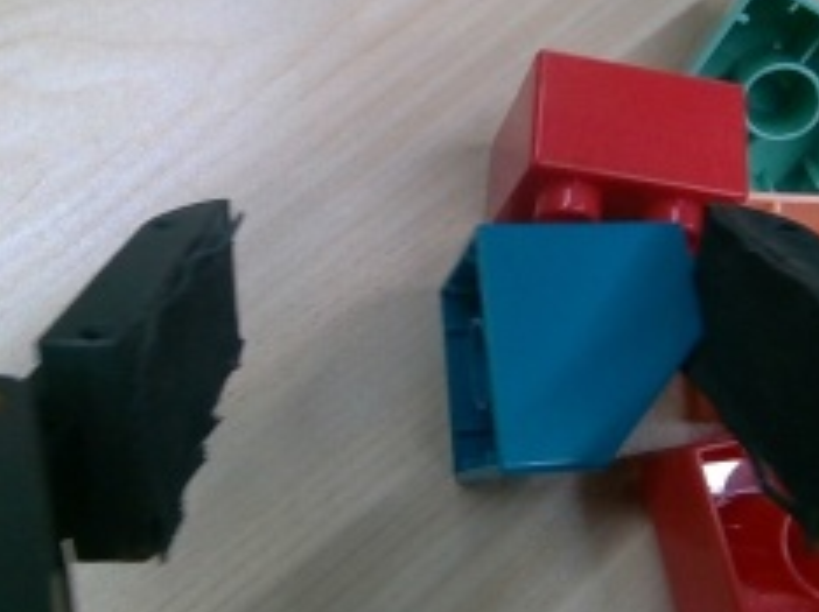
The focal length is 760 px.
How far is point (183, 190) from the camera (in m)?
0.132
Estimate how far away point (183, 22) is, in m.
0.144
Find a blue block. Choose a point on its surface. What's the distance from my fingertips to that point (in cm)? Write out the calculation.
Where the fingertips would meet: pixel (463, 267), depth ≈ 11.4 cm
Blue block: pixel (565, 295), depth ≈ 10.1 cm
Forward = object depth - fingertip depth = 10.1 - 11.4 = -1.3 cm
Right of the fingertips ≈ 1.2 cm
Down from the fingertips ≈ 0.3 cm
Straight-line distance = sqrt(forward^2 + right^2 + down^2) = sqrt((-1.3)^2 + 1.2^2 + 0.3^2) = 1.8 cm
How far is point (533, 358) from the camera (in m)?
0.098
